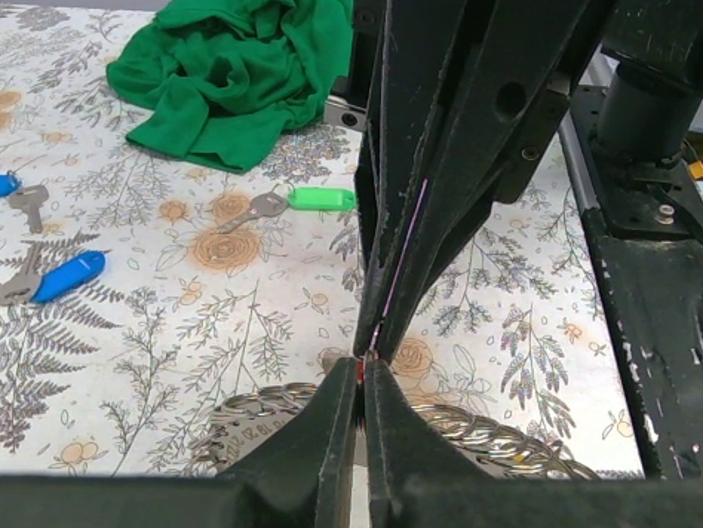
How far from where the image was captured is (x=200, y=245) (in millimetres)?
374

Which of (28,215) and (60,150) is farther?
(60,150)

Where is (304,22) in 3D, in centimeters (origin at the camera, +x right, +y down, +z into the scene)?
(-4.1, -21.1, 52.0)

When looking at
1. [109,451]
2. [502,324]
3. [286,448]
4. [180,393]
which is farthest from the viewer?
[502,324]

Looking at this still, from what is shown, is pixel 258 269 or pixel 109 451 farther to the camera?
pixel 258 269

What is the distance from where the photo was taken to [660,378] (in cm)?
29.5

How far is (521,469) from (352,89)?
0.467 feet

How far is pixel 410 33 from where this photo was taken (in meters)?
0.144

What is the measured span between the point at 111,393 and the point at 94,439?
26 millimetres

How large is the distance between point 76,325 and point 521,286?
0.258 meters

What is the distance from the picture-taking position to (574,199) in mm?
417

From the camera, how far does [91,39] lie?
59.8 centimetres

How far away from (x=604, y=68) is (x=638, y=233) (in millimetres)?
229

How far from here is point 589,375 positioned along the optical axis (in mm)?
298

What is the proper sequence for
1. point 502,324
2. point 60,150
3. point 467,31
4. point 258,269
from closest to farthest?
point 467,31
point 502,324
point 258,269
point 60,150

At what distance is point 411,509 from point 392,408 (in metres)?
0.069

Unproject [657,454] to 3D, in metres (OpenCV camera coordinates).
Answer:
(0.146, 0.091, 0.264)

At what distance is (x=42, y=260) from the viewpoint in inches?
14.34

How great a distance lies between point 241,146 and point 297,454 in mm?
386

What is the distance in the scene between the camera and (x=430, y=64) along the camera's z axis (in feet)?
0.479

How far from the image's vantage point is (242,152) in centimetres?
44.1

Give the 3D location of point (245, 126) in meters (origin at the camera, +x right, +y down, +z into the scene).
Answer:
(-0.082, -0.107, 0.461)
